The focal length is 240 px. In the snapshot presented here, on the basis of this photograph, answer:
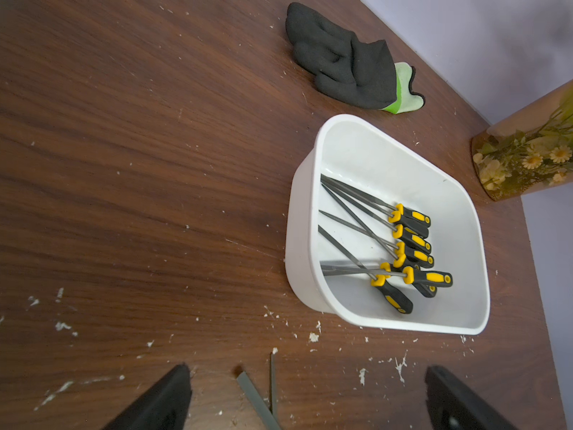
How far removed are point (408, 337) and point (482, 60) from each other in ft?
1.759

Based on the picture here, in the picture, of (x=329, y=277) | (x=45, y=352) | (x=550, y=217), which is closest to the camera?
(x=45, y=352)

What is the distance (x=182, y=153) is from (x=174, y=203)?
4.0cm

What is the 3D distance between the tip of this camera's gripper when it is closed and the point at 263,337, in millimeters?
108

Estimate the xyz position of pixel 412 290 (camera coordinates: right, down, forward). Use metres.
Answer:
(0.157, 0.089, 0.283)

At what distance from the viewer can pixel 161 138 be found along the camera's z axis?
0.652 ft

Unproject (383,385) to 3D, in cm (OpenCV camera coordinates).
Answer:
(10.1, 16.5, 23.1)

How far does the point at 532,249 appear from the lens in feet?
1.779

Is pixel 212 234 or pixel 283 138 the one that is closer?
pixel 212 234

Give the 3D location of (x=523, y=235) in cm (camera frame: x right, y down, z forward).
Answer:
(56.4, 4.6, 52.5)

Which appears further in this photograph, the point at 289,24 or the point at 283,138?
the point at 289,24

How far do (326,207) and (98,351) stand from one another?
205 millimetres

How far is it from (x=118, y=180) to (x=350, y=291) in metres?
0.213

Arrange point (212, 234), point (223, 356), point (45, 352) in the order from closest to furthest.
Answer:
point (45, 352) < point (223, 356) < point (212, 234)

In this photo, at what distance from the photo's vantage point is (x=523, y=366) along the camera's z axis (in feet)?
1.263

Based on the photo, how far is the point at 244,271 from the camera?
19.9cm

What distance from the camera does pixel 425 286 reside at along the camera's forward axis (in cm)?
25.6

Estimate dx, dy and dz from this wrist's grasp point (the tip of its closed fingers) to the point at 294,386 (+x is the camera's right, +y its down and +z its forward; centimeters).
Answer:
(0.0, 7.5, 9.9)

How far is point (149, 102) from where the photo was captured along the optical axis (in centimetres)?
20.3

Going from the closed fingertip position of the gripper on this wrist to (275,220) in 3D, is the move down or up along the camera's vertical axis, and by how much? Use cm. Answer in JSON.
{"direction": "up", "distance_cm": 5.1}

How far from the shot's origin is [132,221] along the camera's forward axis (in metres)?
0.174

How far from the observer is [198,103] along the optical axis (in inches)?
8.75

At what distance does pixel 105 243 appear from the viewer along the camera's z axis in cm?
16.3

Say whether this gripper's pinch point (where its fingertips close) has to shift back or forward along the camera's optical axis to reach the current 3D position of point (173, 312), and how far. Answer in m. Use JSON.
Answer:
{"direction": "forward", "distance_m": 0.077}

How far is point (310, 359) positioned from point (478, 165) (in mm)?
498

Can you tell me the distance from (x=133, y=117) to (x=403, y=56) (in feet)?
1.470
